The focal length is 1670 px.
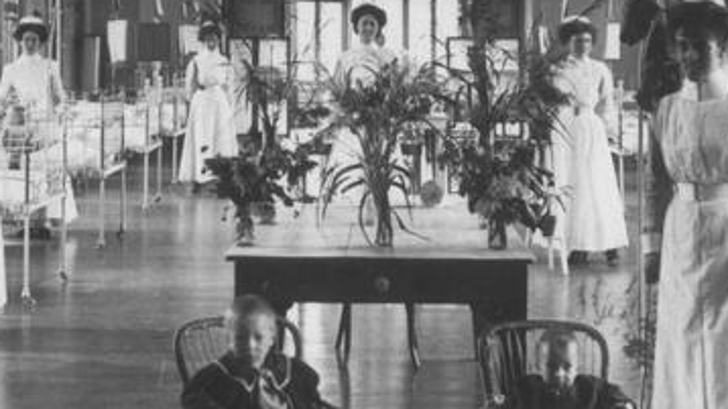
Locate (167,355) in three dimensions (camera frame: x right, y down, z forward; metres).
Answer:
(-0.95, 0.73, 8.12)

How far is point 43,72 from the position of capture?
12092mm

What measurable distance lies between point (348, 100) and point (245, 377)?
5.55 feet

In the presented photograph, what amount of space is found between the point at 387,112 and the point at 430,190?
723mm

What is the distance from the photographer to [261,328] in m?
4.69

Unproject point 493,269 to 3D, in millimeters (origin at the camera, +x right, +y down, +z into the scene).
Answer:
(461, 232, 5941)

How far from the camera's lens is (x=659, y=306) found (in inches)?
206

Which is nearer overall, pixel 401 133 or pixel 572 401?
pixel 572 401

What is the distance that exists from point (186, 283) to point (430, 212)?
3560mm

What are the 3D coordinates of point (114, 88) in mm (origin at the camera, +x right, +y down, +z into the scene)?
(-3226, -1503, 21932)

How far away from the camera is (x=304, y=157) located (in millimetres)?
6331

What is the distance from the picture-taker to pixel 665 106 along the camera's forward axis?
5182 mm

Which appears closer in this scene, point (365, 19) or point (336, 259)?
point (336, 259)

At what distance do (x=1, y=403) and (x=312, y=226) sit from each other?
1483 millimetres

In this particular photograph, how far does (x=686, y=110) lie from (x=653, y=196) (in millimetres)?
473

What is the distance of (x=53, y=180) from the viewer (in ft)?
36.9

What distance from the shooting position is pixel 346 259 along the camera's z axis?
5.98 m

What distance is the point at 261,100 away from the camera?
622cm

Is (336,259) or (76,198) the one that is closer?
(336,259)

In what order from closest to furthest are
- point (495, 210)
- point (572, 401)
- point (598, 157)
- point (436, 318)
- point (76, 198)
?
point (572, 401) → point (495, 210) → point (436, 318) → point (598, 157) → point (76, 198)

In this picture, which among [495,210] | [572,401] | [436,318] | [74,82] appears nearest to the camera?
[572,401]

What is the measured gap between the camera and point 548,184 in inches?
248

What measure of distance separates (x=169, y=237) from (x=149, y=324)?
164 inches
